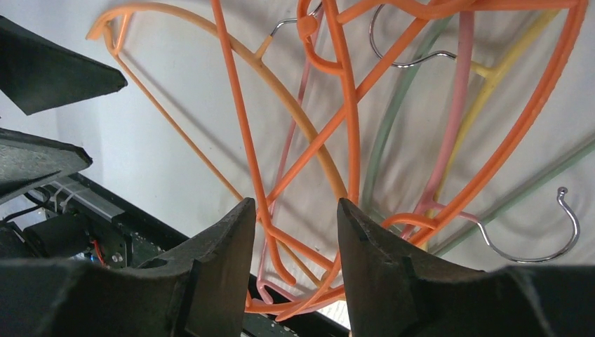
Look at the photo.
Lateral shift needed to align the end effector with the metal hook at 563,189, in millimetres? 159 millimetres to the right
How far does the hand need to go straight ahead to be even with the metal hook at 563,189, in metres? about 0.021 metres
